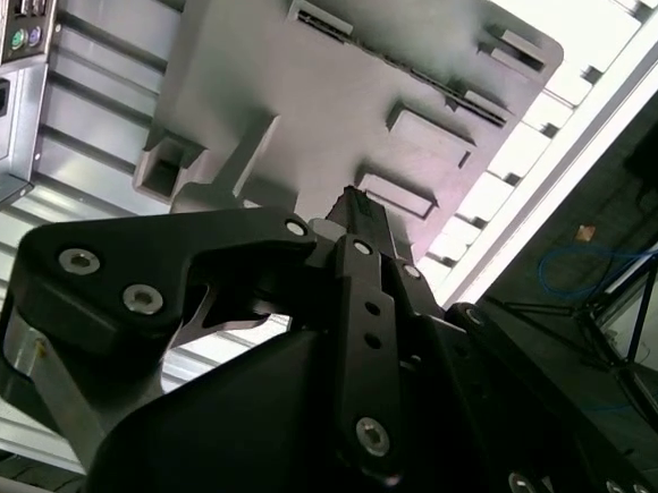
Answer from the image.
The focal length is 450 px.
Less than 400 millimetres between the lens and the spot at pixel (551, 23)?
Yep.
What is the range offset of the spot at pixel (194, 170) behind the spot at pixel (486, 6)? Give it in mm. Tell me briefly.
About 39 millimetres further away.
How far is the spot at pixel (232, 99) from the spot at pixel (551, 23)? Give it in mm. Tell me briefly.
I'd say 199 millimetres.
